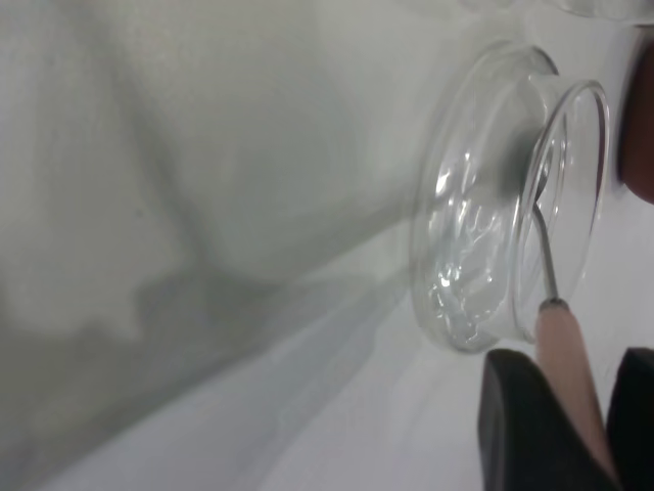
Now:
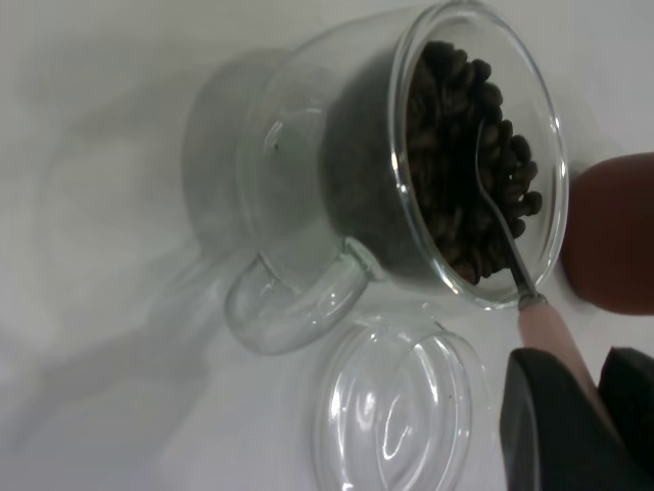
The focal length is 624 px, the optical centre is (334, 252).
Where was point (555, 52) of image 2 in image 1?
out of view
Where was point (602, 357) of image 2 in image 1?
[603, 251]
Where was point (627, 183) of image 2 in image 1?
out of view
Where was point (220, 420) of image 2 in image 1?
[299, 83]
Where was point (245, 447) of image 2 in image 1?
[316, 148]
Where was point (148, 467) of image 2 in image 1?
[190, 92]
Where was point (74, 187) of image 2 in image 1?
out of view
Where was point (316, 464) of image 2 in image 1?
[379, 225]
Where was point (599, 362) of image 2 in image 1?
[601, 255]
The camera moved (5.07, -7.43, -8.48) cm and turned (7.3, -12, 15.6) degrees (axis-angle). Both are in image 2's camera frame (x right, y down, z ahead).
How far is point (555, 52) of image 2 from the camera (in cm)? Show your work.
Same point in image 1: out of view, so can't triangulate
Depth by eye ≈ 38.5 cm
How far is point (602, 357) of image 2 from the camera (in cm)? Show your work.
Same point in image 1: (603, 251)
Lens distortion: small
With the camera's turn undone = (603, 251) rotated by (-7.3, 12, -15.6) degrees = (774, 234)
Shift in x = 774 - 602 = 172 px
Pixels from centre = 774 - 334 = 440 px
Depth = (focal length · move right - pixels from centre · move ahead) / shift = (624 · 5.07 - 440 · (-8.48)) / 172 = (3163.68 - (-3731.2)) / 172 = 6894.88 / 172 = 40.1 cm
